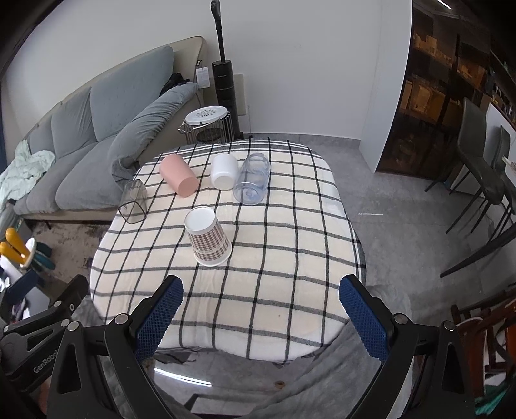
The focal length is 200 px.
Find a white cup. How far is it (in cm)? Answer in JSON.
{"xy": [224, 165], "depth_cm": 43.1}
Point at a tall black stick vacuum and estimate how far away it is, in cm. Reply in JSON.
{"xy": [223, 69], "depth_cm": 83.0}
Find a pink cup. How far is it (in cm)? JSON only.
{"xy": [174, 169], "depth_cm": 43.3}
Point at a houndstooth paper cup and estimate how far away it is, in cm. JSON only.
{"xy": [212, 248], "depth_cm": 31.4}
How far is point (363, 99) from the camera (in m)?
1.109
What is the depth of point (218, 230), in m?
0.311
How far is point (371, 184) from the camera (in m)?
1.181
